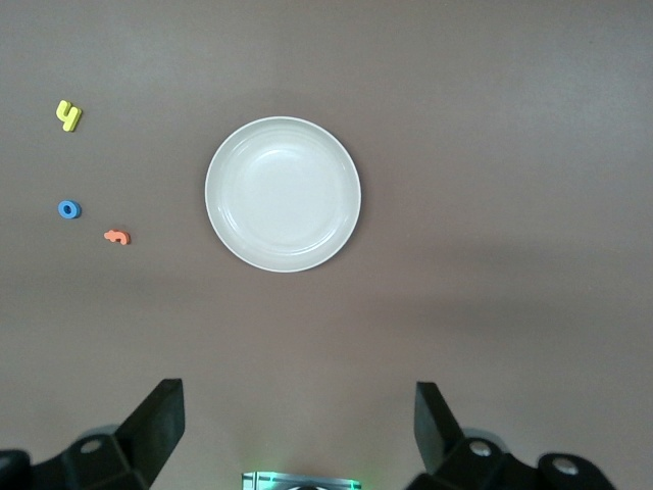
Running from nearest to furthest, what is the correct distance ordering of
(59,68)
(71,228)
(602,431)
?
(59,68) < (71,228) < (602,431)

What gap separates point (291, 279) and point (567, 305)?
0.392 meters

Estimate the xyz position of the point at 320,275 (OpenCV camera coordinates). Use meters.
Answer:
(-0.012, 0.040, 0.553)

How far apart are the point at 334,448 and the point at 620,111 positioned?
62.2 centimetres

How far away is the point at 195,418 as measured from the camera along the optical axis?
2.039 feet

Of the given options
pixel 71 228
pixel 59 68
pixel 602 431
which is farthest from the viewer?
pixel 602 431

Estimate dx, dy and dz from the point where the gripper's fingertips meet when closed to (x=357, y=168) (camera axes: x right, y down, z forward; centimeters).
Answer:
(4.8, -16.1, 35.0)

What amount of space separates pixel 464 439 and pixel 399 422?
551mm

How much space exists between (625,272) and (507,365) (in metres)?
0.207

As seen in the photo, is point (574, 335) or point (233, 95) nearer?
point (233, 95)

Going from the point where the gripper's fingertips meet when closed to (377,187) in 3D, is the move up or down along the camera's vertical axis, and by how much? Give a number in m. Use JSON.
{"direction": "up", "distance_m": 0.138}

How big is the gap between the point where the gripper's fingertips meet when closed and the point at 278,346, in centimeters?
43.4

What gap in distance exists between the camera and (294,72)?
1.595ft

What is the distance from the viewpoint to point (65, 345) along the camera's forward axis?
0.595 m

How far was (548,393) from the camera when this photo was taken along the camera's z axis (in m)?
0.591

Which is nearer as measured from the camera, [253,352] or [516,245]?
[516,245]

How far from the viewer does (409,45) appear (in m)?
0.474

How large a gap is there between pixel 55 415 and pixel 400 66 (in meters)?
0.736

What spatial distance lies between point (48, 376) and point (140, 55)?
0.500 metres

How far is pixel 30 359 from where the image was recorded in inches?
23.74

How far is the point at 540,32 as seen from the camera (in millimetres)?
467

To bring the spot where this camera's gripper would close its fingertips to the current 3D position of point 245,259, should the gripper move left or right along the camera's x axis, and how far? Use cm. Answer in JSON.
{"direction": "left", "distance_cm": 10.1}

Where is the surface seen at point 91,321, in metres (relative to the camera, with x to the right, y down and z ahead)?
(-0.354, 0.111, 0.583)

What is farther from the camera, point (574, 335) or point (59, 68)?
point (574, 335)

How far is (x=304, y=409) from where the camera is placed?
2.005 ft

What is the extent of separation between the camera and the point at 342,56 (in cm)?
48.0

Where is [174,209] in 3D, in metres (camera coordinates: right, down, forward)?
(-0.209, -0.050, 0.535)
